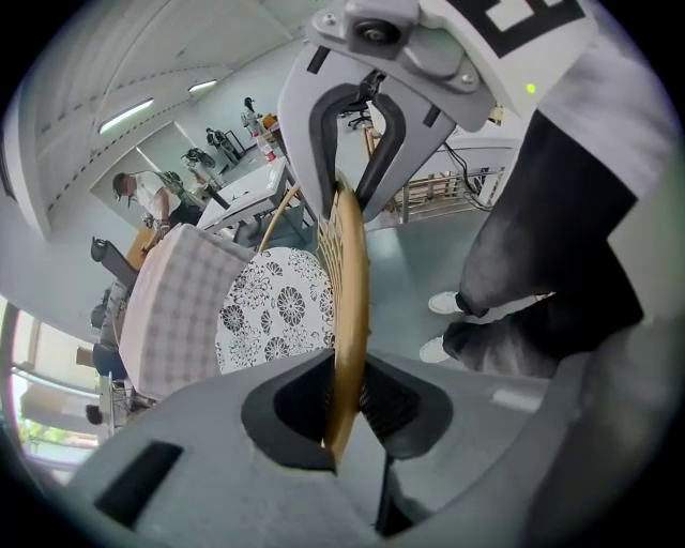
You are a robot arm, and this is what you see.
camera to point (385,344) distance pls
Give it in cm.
71.3

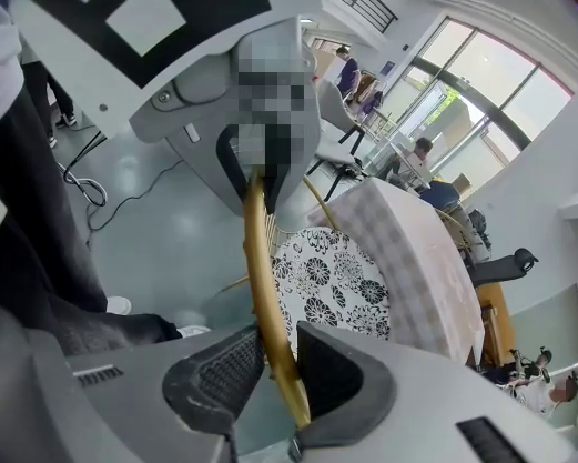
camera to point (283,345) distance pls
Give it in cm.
9.5

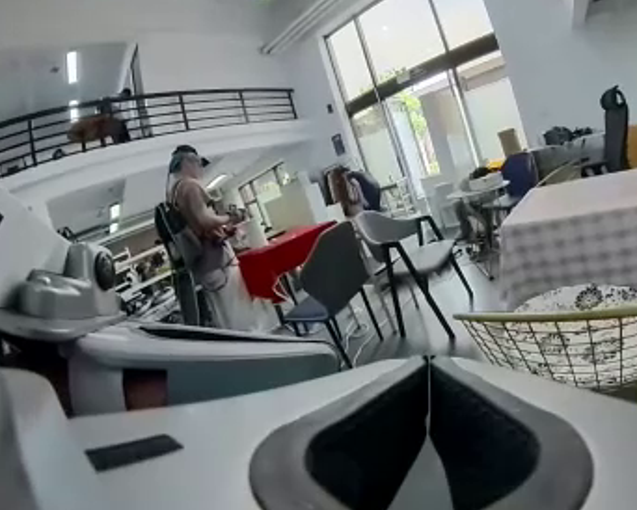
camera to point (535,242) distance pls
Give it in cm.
79.5

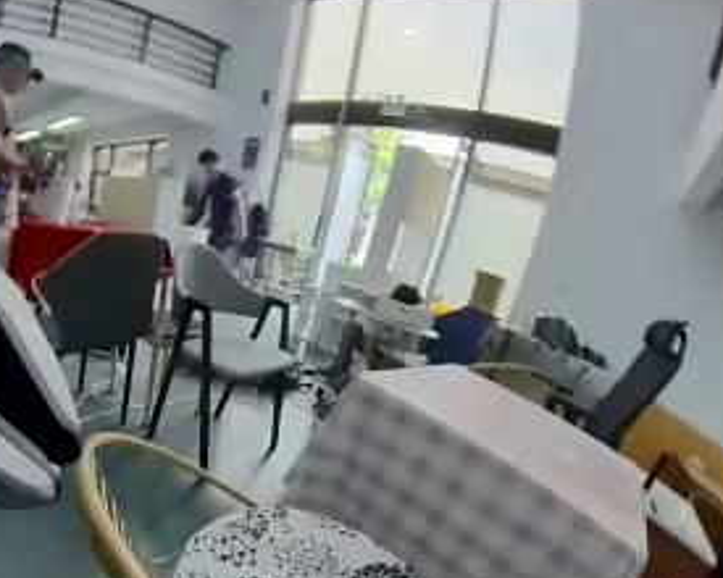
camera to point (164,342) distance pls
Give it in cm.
141.9

